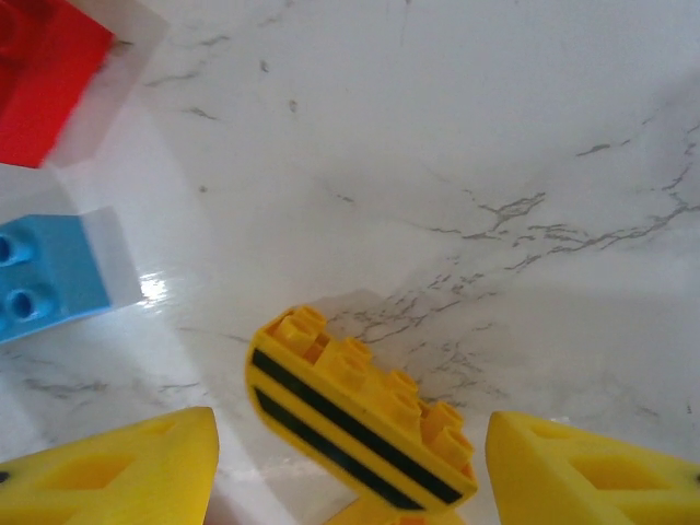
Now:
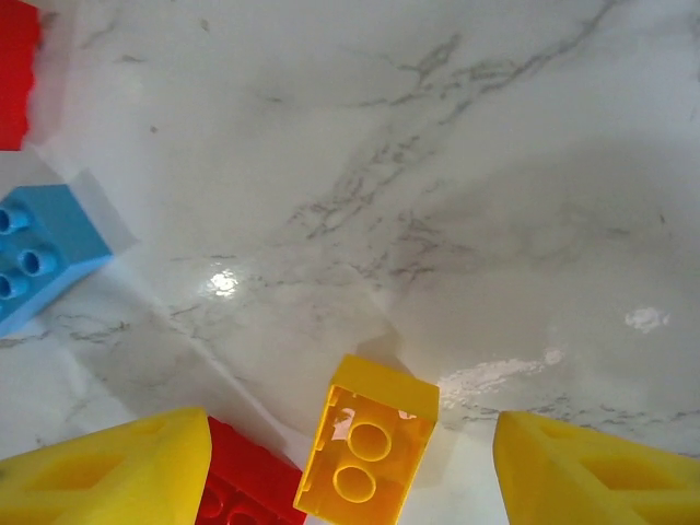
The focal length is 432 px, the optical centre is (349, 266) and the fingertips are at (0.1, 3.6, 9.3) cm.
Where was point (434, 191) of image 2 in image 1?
[485, 331]
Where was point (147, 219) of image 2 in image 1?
[165, 278]
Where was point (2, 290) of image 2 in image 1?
out of view
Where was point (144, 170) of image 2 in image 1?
[179, 227]
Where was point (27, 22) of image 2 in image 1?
[94, 42]
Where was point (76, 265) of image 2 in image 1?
[73, 316]
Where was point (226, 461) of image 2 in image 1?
out of view
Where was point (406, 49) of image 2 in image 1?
[490, 192]
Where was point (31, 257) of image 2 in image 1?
[22, 298]
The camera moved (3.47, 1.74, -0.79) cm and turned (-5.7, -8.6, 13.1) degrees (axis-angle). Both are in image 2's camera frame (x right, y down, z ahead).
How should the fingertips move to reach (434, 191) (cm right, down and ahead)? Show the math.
Same point in image 1: (485, 331)
Lens distortion: small
Without the rotation = (485, 331) rotated by (5.7, 8.6, -13.1) degrees = (566, 249)
Shift in x = 566 - 434 = 132 px
Pixels from centre = 566 - 349 = 217 px
Depth = (focal length × move right - pixels from centre × move ahead) / shift = (432 × 3.47 - 217 × (-0.79)) / 132 = (1499.04 - (-171.43)) / 132 = 1670.47 / 132 = 12.7 cm
Right of the camera = (x - centre x) × depth / focal length = (434 - 349) × 12.7 / 432 = 2.5 cm
Down from the camera = (y - centre y) × depth / focal length = (191 - 266) × 12.7 / 432 = -2.2 cm
From the fingertips = (right, down, depth) - fingertips = (2.5, -2.2, 12.7) - (0.1, 3.6, 9.3) = (2.4, -5.8, 3.4) cm
Between the fingers? no
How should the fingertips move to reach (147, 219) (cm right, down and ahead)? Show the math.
Same point in image 1: (165, 278)
Lens distortion: small
Without the rotation = (165, 278) rotated by (5.7, 8.6, -13.1) degrees = (240, 268)
Shift in x = 240 - 147 = 93 px
Pixels from centre = 240 - 349 = -109 px
Depth = (focal length × move right - pixels from centre × move ahead) / shift = (432 × 3.47 - (-109) × (-0.79)) / 93 = (1499.04 - 86.11) / 93 = 1412.93 / 93 = 15.2 cm
Right of the camera = (x - centre x) × depth / focal length = (147 - 349) × 15.2 / 432 = -7.1 cm
Down from the camera = (y - centre y) × depth / focal length = (219 - 266) × 15.2 / 432 = -1.7 cm
From the fingertips = (right, down, depth) - fingertips = (-7.1, -1.7, 15.2) - (0.1, 3.6, 9.3) = (-7.2, -5.3, 5.9) cm
Between the fingers? no
